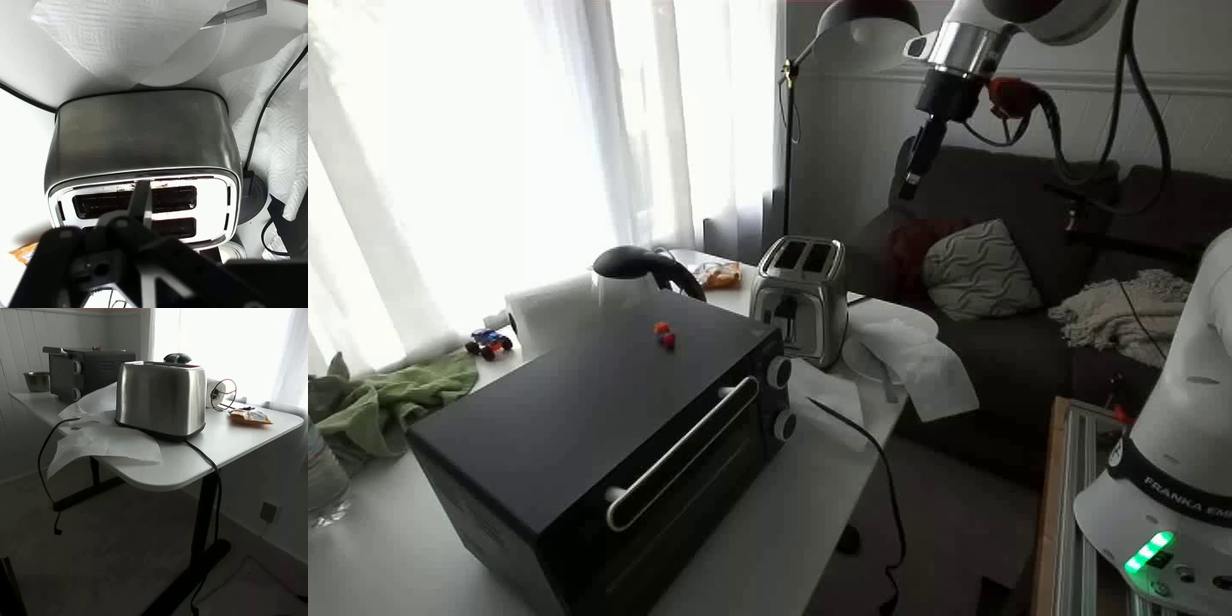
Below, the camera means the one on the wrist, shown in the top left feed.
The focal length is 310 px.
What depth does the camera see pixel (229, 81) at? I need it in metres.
0.458 metres
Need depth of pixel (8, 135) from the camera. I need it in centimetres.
50.8 centimetres
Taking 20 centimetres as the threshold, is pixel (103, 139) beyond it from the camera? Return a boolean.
True
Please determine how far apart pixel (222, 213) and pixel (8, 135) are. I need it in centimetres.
35.1 centimetres
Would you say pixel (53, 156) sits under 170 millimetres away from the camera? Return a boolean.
False
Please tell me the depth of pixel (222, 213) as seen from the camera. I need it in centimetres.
37.3 centimetres
